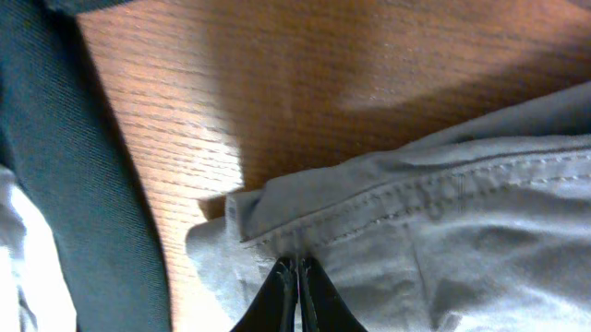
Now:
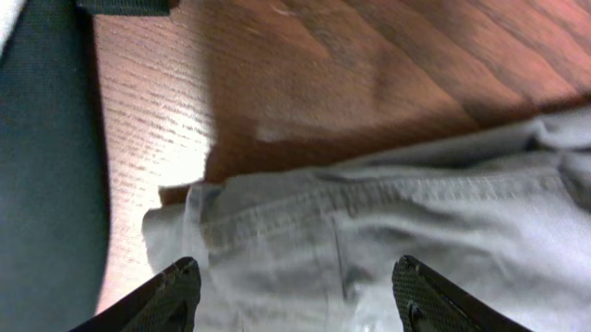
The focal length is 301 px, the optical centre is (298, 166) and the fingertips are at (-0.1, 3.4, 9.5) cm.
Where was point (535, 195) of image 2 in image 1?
out of view
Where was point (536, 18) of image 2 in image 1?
out of view
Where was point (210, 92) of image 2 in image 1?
[228, 82]
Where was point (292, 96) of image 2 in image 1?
[333, 65]
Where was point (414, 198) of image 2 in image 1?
[534, 183]
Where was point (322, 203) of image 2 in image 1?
[390, 204]
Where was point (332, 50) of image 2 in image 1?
out of view
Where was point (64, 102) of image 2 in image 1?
[71, 127]
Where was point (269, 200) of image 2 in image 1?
[320, 206]
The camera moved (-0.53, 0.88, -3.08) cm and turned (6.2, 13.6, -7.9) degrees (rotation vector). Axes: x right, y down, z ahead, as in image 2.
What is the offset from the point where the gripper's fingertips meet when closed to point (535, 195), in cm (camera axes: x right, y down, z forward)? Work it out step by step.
Same point in image 1: out of view, so can't triangulate
Depth: about 13.5 cm
Right of the camera: about 10.8 cm
Down from the camera: about 1.3 cm
From the fingertips = (right, down, depth) - fingertips = (10.8, 1.3, 13.5) - (-0.1, 3.4, 9.5) = (10.9, -2.1, 4.0) cm
Would closing now pinch that exact spot? no
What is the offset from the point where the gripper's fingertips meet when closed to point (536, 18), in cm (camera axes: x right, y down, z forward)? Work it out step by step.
Same point in image 1: out of view, so can't triangulate
Depth: about 12.3 cm
Right of the camera = (x - centre x) * depth / focal length = (536 - 298) * 12.3 / 301 = 9.7 cm
Down from the camera = (y - centre y) * depth / focal length = (18 - 166) * 12.3 / 301 = -6.0 cm
From the fingertips = (right, down, depth) - fingertips = (9.7, -6.0, 12.3) - (-0.1, 3.4, 9.5) = (9.8, -9.4, 2.8) cm
Would closing now pinch that exact spot? no
